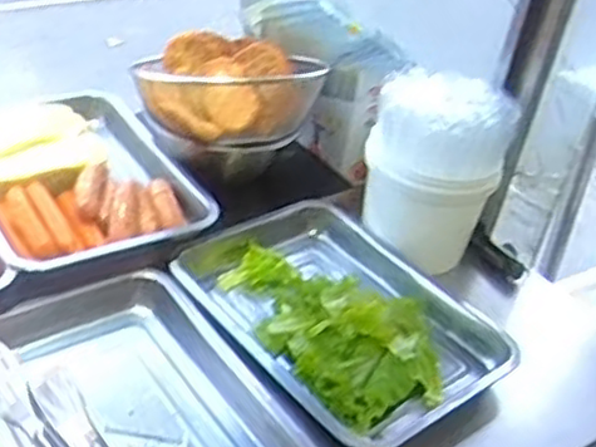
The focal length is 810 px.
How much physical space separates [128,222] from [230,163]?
225 millimetres

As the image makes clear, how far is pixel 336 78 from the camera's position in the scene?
109.2cm

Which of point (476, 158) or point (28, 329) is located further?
point (476, 158)

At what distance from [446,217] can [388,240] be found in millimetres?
80

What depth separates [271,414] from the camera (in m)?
0.774

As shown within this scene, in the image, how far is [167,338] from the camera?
0.866 metres

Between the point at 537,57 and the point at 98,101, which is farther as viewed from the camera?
the point at 98,101

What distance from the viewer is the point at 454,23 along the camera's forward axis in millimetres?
1120

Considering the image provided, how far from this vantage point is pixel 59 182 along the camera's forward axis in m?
0.959

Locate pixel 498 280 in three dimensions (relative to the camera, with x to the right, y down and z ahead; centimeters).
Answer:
(26.5, 7.5, 108.4)

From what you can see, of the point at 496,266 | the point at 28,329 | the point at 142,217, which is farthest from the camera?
the point at 496,266

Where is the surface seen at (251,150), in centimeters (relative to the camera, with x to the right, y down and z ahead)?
(-6.0, -9.4, 103.3)

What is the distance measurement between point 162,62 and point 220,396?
1.629ft

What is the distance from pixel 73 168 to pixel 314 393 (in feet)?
1.325

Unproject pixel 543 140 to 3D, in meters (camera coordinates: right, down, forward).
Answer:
(0.300, -0.102, 1.000)

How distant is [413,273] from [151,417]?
1.205ft

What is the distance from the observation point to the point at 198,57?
110.0 cm

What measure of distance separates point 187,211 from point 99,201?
4.39 inches

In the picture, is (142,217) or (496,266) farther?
(496,266)

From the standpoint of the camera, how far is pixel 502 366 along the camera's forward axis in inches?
34.36

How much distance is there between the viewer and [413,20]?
3.901ft

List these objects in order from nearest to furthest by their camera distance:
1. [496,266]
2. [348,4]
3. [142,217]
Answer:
[142,217], [496,266], [348,4]

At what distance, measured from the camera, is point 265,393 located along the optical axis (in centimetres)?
78.9
